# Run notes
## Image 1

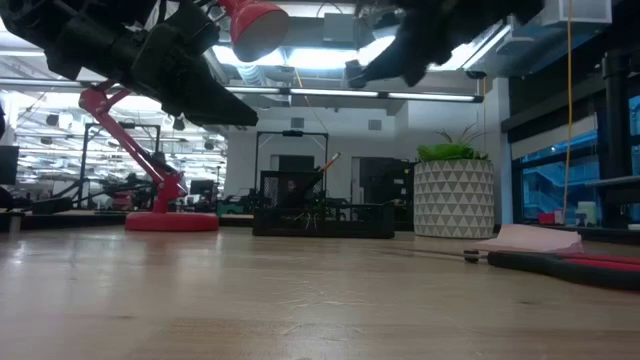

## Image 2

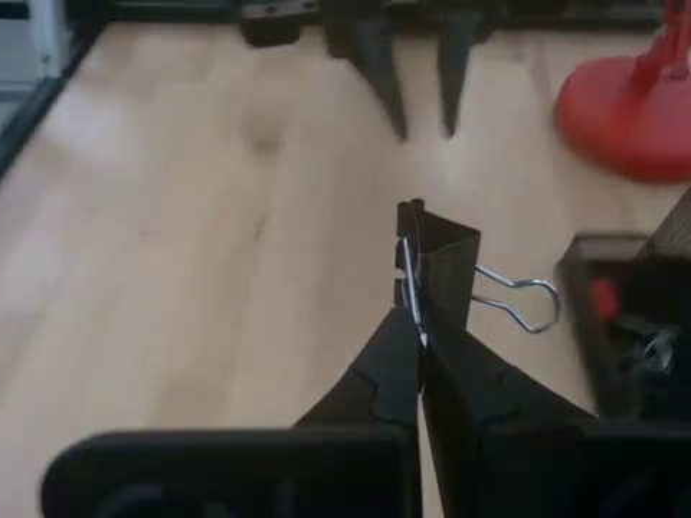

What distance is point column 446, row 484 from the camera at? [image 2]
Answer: ~0.075 m
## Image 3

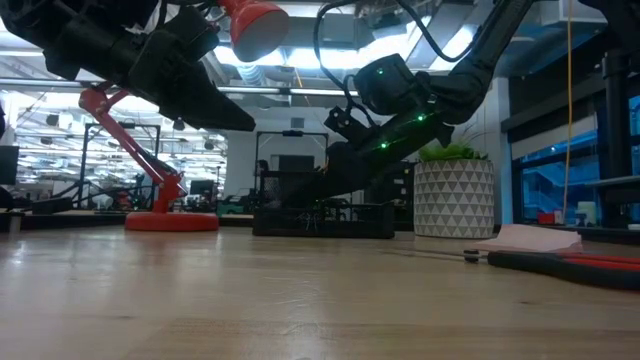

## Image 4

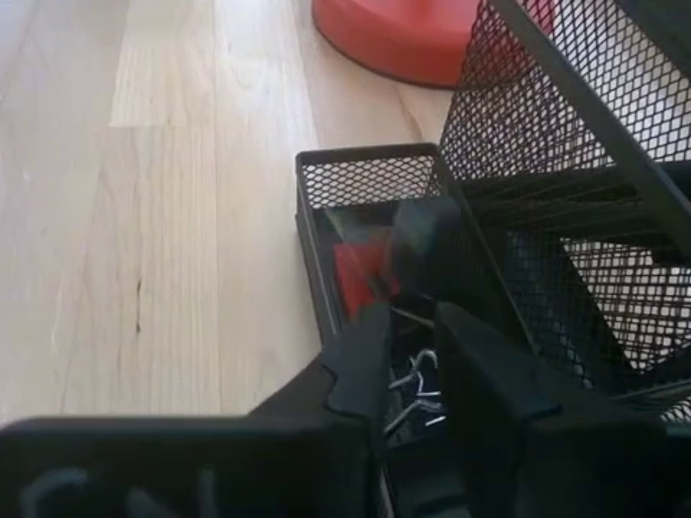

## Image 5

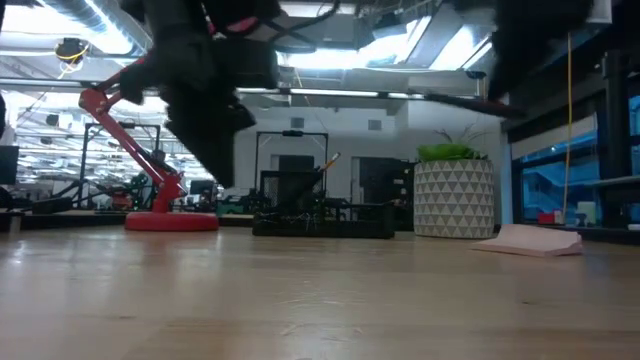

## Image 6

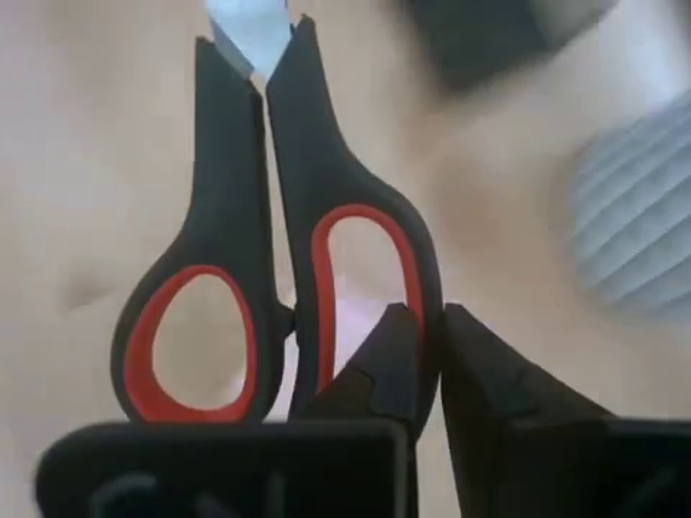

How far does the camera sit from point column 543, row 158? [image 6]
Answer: ~0.306 m
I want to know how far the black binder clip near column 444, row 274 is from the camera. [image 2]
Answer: ~0.112 m
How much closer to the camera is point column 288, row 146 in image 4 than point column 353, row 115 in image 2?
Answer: 0.214 m
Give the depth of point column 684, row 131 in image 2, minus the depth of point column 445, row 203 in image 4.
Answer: 0.197 m
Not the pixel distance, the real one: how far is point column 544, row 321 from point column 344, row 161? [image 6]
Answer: ~0.220 m
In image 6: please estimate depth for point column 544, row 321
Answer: ~0.294 m
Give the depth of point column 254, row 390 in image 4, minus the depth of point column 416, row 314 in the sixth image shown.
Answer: 0.055 m
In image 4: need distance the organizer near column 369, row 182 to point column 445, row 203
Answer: ~0.030 m
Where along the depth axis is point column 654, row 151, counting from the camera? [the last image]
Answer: ~0.220 m
